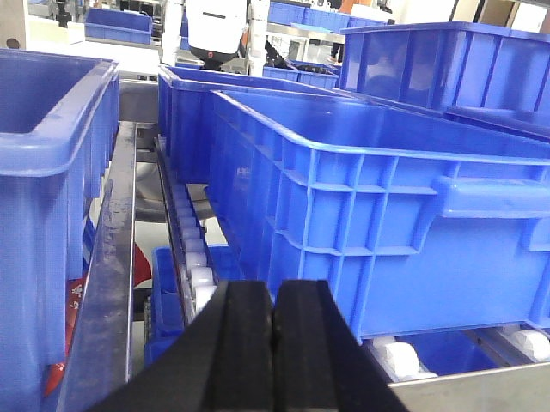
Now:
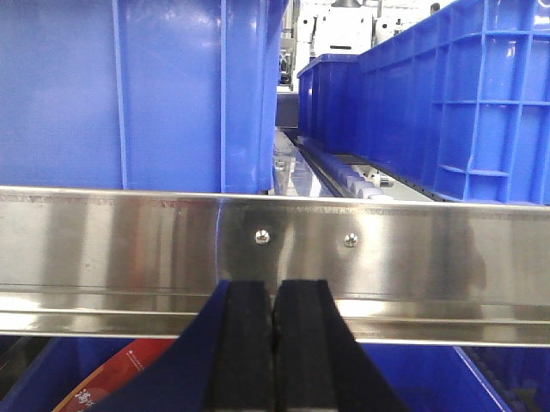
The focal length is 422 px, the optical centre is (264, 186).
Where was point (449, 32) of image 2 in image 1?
[282, 152]
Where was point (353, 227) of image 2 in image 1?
out of view
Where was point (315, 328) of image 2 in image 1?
on the gripper
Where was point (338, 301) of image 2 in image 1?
out of view
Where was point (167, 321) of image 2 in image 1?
out of view
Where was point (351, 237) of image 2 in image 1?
out of view
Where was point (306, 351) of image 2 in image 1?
on the gripper
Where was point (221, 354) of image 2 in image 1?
on the gripper
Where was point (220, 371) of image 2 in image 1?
on the gripper
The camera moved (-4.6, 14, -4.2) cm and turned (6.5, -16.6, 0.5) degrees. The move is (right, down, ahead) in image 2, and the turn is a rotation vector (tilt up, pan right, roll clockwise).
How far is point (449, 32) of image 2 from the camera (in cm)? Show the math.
Match in image 1: (282, 152)
Lens distortion: small
With the camera's turn undone = (282, 152) rotated by (-6.5, 16.6, -0.5) degrees = (409, 199)
Parallax in y = 199 − 32 = 167 px
Pixels from centre = 199 − 186 = 13 px
Depth = (focal length × move down − pixels from centre × move ahead) / parallax = (422 × 14 − 13 × (-4.2)) / 167 = (5908 − (-54.6)) / 167 = 5962.6 / 167 = 35.7 cm
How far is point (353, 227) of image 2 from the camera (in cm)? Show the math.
Match in image 1: out of view, so can't triangulate
Estimated depth ≈ 26.8 cm
